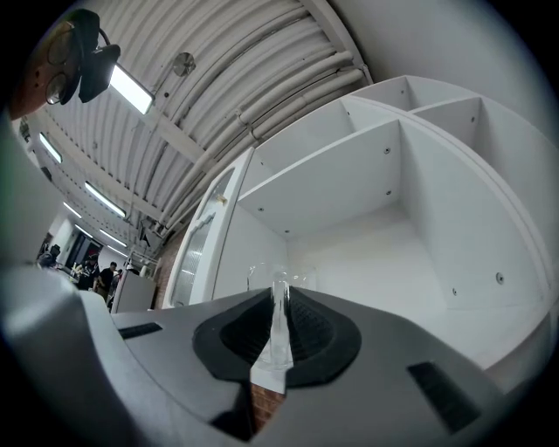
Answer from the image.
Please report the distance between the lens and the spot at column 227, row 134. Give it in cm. 98 centimetres.
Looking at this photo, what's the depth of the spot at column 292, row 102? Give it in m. 0.80 metres.
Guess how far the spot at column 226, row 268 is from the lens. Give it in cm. 23 centimetres.
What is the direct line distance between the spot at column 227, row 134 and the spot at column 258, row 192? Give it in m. 1.06 metres.
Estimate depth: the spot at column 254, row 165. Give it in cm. 47 centimetres.
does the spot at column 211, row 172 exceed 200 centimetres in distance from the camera No.
